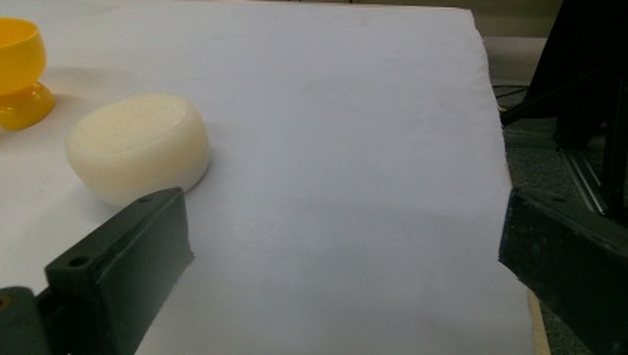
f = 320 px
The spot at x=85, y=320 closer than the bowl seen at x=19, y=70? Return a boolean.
True
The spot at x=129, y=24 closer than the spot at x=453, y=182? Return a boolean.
False
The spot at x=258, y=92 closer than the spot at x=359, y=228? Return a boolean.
False
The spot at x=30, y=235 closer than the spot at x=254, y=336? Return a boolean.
False
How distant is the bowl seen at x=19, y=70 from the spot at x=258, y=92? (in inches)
6.2 inches.
